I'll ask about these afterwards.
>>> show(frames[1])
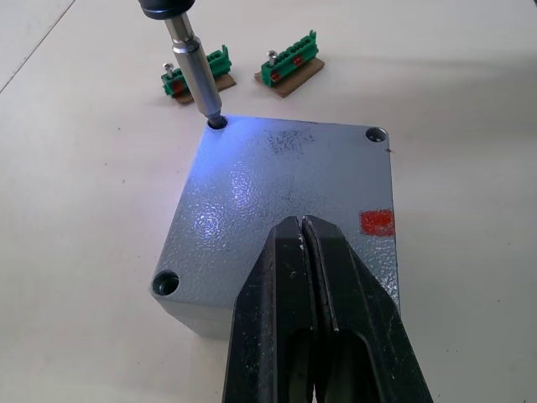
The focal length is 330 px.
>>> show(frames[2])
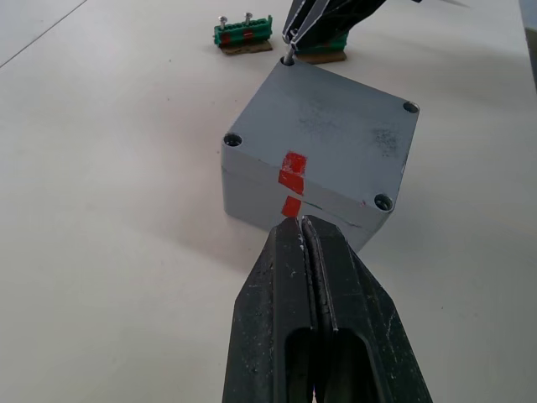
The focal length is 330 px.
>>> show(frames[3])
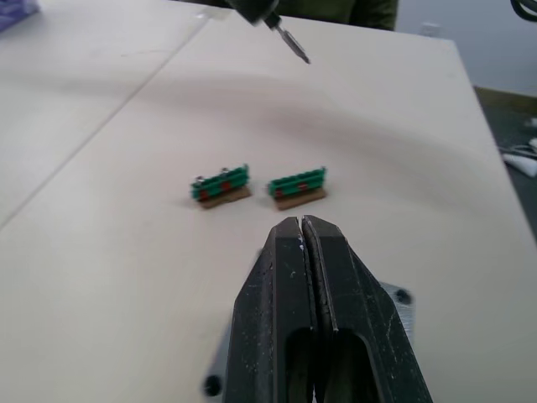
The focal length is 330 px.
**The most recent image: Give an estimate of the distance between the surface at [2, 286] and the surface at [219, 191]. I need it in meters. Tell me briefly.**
0.155 meters

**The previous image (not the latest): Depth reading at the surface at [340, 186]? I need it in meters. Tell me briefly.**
It's about 0.133 meters away.

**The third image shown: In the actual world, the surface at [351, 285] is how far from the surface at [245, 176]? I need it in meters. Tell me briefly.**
Just about 0.206 meters.

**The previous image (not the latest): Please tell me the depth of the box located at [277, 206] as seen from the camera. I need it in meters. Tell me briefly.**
0.154 meters, roughly.

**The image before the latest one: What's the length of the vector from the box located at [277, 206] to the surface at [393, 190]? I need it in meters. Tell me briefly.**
I get 0.051 meters.

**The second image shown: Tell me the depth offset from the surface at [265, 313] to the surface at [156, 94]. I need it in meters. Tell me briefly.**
Close to 0.175 meters.

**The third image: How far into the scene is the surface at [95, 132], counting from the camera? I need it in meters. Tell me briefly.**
Estimated at 0.324 meters.

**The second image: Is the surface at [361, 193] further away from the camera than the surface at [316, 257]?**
Yes.

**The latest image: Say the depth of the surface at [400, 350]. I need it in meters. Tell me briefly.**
Approximately 0.057 meters.

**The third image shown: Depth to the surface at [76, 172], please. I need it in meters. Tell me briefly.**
Close to 0.284 meters.

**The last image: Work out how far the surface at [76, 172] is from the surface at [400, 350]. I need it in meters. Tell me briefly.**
Looks like 0.300 meters.

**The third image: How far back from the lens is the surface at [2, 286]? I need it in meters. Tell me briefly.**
Estimated at 0.209 meters.

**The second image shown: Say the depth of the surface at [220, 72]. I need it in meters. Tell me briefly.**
Roughly 0.255 meters from the viewpoint.

